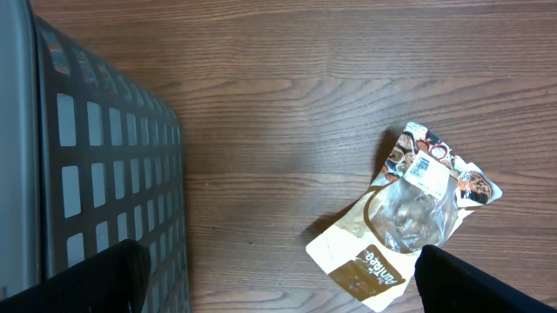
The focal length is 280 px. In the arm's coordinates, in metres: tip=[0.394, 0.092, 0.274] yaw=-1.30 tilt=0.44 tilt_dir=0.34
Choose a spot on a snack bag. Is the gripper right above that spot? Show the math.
Snack bag: pixel (428, 190)
Spot straight below the gripper: (285, 178)
Gap right in the image ≈ 0.166 m
Gap up in the image ≈ -0.008 m
Image right, in the arm's axes = (cos(yaw), sin(yaw)) = (cos(-1.30), sin(-1.30)) = (0.267, -0.964)
Image up, in the arm's axes = (-sin(yaw), cos(yaw)) = (0.964, 0.267)
Move = gap right × image right + gap up × image up = 0.166 × (0.267, -0.964) + (-0.008) × (0.964, 0.267) = (0.037, -0.162) m
Goal = tip + move = (0.394, 0.092) + (0.037, -0.162) = (0.431, -0.070) m
Length of the move = √(0.037² + (-0.162)²) = 0.166 m
Lined up (within 0.02 m)? 0.166 ≥ 0.02, so no
